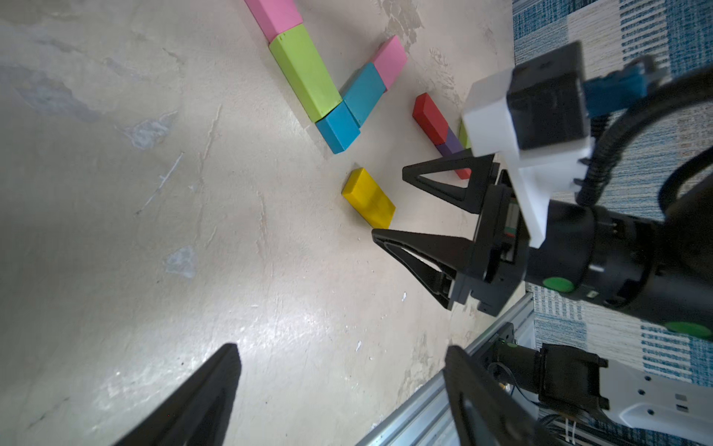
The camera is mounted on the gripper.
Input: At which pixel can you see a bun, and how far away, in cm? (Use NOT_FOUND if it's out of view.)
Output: NOT_FOUND
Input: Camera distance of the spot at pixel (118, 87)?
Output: 12.8 centimetres
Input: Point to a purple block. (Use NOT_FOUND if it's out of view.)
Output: (449, 145)
